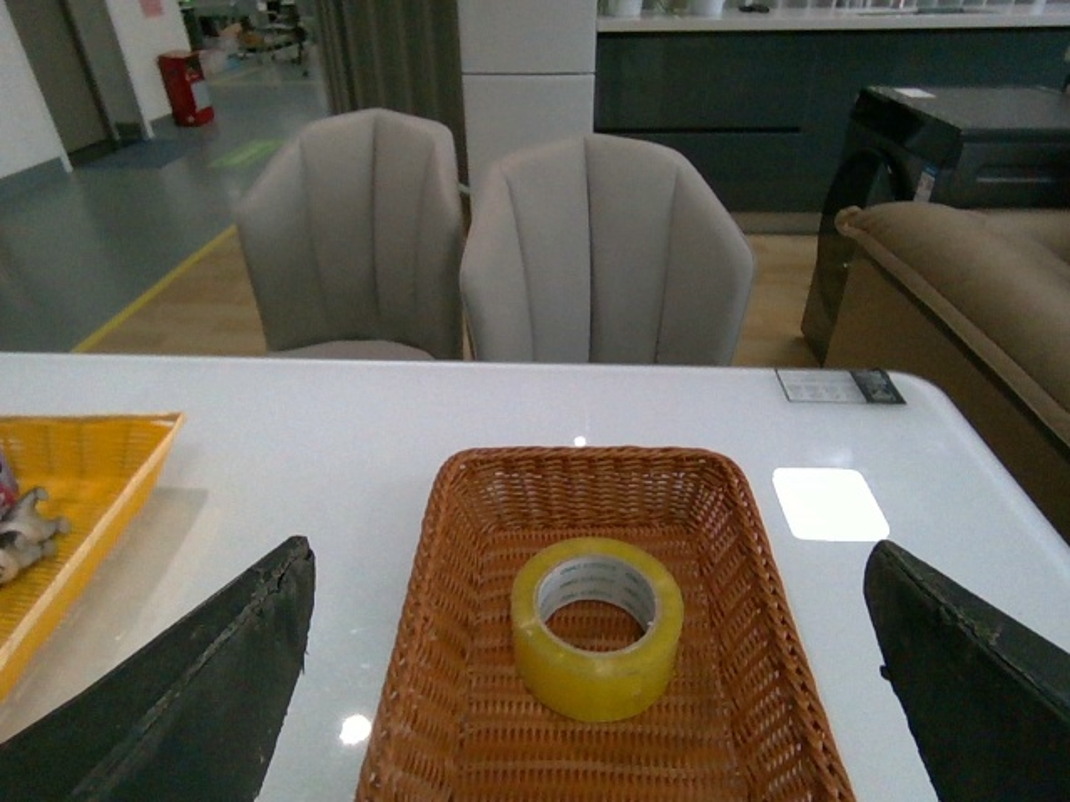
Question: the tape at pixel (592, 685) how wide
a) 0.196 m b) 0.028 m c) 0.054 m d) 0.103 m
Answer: d

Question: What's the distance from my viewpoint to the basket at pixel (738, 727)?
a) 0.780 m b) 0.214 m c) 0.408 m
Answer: c

